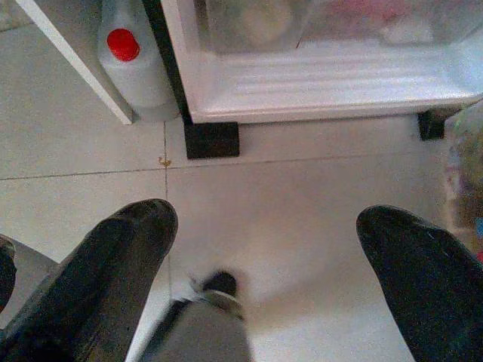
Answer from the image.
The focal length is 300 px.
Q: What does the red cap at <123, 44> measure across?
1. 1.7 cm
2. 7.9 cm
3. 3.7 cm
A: 3. 3.7 cm
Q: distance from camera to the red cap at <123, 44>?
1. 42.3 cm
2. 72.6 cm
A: 1. 42.3 cm
